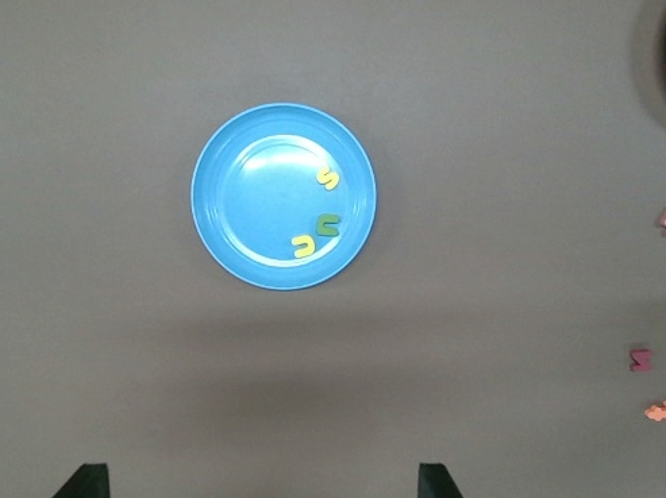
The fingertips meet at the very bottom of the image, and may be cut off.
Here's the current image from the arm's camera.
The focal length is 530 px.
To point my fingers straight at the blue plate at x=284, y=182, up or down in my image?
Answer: up
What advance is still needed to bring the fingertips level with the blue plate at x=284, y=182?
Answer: about 0.421 meters
